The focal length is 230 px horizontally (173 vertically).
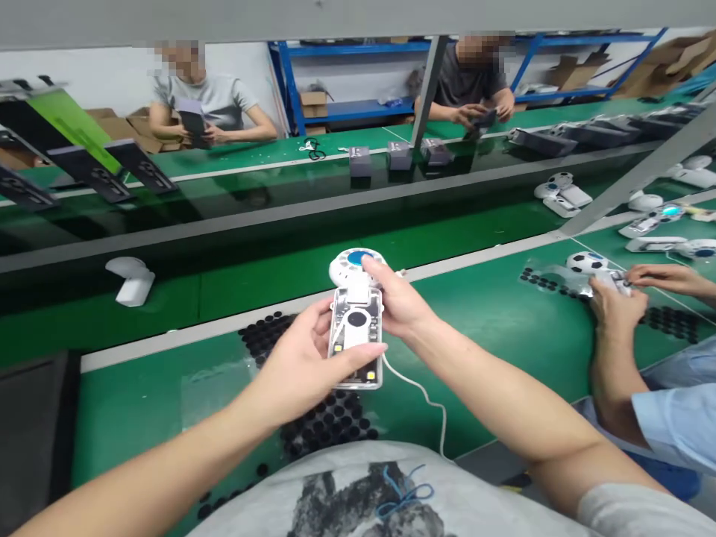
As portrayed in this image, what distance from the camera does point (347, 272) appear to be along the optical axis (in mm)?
233

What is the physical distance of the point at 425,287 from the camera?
535 mm

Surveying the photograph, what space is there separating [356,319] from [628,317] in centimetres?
52.4

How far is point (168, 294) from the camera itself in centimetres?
53.8

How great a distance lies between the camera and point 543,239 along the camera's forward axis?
631mm

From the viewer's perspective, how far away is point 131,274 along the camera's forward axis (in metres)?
0.517

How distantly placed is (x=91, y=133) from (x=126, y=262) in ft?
2.856

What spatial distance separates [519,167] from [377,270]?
1094mm

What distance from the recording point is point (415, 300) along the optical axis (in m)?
0.235

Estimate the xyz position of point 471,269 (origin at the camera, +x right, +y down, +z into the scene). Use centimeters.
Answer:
(27.9, 0.4, 56.9)

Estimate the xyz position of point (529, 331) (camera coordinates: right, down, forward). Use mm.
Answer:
(338, 164, 458)

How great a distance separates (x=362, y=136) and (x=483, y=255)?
1023 millimetres

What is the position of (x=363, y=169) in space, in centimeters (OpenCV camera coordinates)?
(2.0, -49.4, 86.5)

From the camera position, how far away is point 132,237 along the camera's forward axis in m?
0.635

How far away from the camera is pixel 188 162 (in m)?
1.194

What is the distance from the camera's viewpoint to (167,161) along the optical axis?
3.850ft

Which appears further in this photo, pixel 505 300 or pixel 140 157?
pixel 140 157

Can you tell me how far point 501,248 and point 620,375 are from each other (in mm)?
391

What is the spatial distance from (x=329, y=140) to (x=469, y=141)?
31.32 inches
